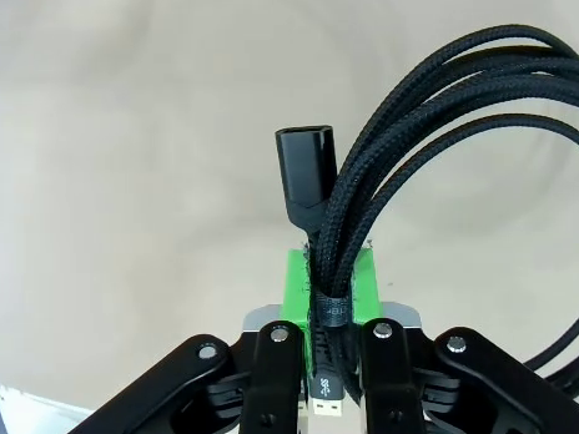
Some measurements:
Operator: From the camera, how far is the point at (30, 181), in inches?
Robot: Estimated at 11.6 inches.
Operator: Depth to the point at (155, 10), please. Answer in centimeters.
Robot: Around 25.8 centimeters.
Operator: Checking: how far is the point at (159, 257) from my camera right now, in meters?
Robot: Looks like 0.300 meters.
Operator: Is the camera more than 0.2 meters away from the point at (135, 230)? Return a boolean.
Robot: True
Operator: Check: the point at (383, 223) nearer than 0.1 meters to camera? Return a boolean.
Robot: False
